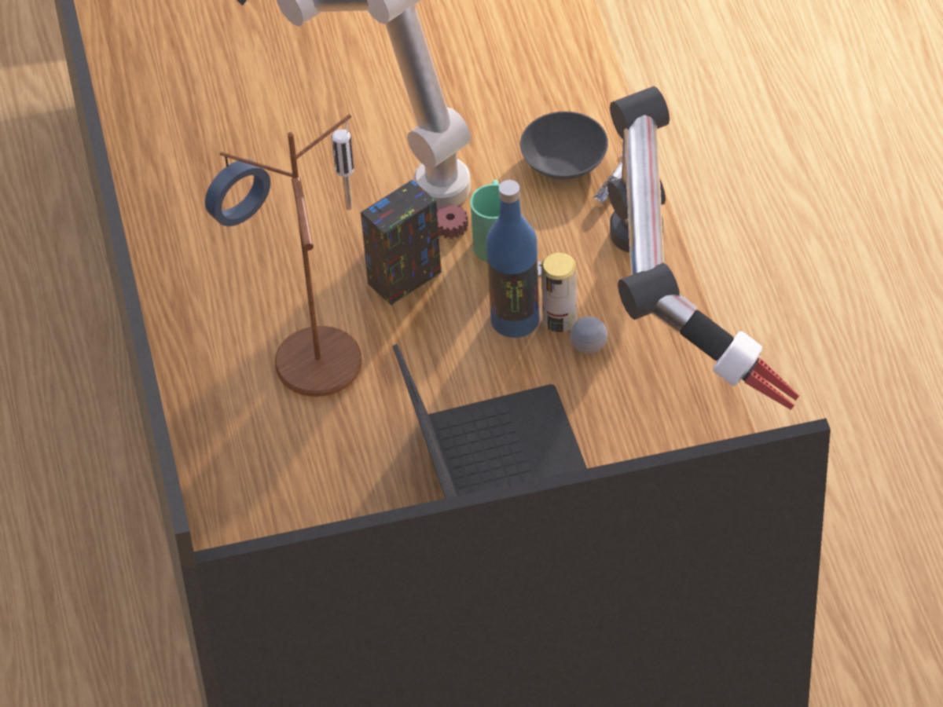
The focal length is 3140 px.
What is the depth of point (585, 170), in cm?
497.1
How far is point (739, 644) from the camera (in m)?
4.58
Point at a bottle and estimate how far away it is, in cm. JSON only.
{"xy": [512, 268], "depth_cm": 468.7}
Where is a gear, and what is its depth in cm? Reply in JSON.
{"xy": [452, 221], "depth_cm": 494.0}
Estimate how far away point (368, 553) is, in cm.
420.1
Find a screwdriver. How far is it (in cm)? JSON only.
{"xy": [343, 161], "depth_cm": 450.9}
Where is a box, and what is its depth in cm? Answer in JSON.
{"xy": [401, 242], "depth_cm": 477.7}
